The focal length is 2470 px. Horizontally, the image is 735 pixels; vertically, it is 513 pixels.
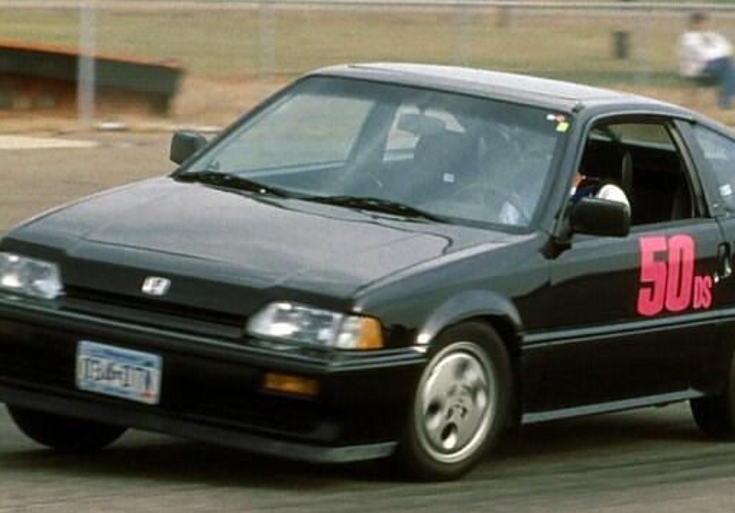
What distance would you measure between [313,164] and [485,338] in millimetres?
1213

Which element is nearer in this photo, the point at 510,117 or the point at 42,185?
the point at 510,117

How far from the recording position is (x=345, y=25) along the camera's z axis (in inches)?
1688

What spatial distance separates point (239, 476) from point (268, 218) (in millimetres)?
929

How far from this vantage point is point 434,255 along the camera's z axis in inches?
340

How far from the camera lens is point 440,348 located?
28.0ft

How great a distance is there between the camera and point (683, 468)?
31.4 ft

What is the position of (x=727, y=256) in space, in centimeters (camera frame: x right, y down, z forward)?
(146, 0, 1002)

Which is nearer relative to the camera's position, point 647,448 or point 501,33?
point 647,448

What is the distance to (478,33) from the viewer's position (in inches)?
1574

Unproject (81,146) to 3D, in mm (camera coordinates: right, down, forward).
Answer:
(-2763, -1062, 23912)

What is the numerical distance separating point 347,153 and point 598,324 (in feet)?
3.83

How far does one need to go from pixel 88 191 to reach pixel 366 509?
1195 cm

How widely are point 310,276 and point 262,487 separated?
30.7 inches

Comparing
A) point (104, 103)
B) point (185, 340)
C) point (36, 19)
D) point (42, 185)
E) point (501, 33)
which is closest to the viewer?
point (185, 340)

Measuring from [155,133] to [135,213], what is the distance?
1743cm

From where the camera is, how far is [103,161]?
22.5 metres

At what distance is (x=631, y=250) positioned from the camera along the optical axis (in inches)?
373

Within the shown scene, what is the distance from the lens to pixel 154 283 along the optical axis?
837 cm

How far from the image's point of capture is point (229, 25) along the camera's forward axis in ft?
177

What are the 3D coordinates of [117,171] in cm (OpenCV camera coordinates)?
(-218, -74, 2156)

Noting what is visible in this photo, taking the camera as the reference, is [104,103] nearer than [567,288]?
No

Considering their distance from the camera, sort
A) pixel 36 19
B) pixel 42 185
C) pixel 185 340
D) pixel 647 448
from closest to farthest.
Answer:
pixel 185 340 → pixel 647 448 → pixel 42 185 → pixel 36 19
